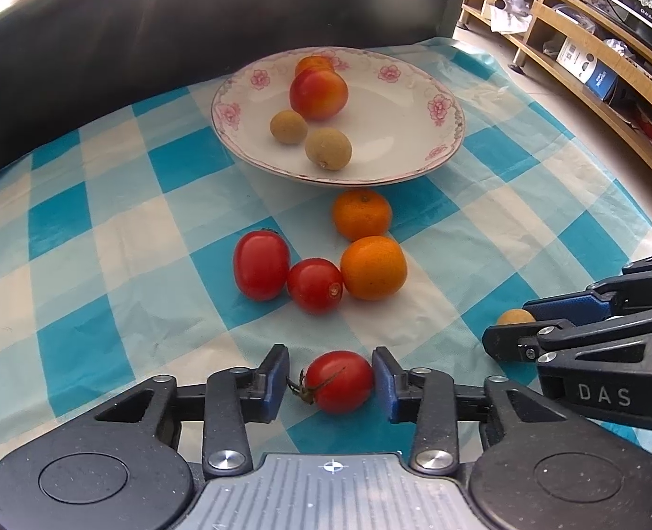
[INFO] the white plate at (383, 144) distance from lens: 24.0 centimeters
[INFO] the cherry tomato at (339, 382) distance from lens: 13.4 centimeters
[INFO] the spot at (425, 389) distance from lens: 9.3 centimeters
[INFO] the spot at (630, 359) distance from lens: 7.9 centimeters
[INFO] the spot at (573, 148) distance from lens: 25.4 centimeters
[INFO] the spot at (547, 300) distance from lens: 15.6 centimeters
